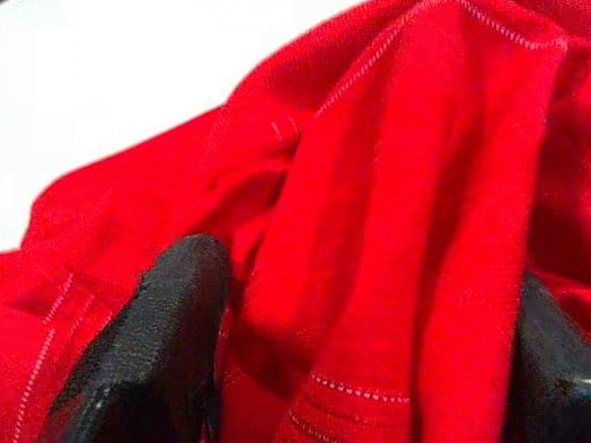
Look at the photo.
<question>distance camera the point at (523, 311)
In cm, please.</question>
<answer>Somewhere near 6.8 centimeters.</answer>
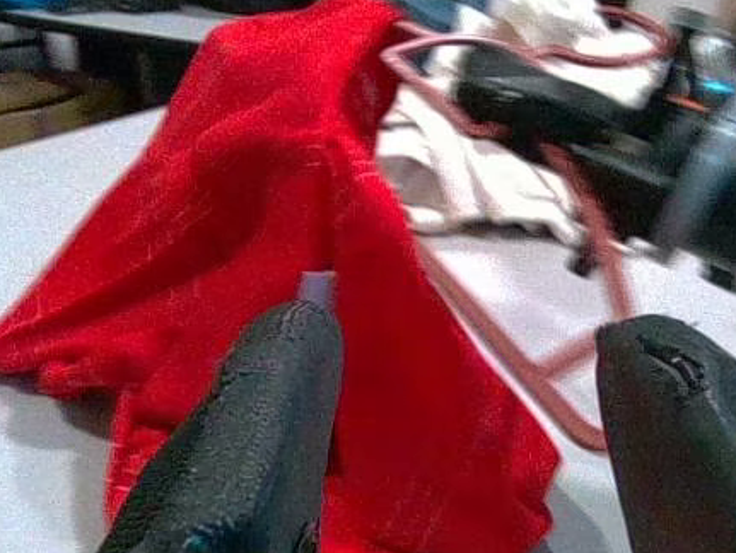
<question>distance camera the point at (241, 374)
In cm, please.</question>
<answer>Somewhere near 7.6 centimeters.</answer>
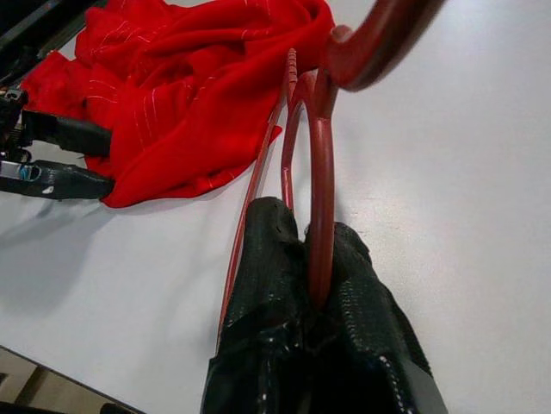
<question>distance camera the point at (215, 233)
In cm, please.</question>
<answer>Somewhere near 19.3 centimeters.</answer>
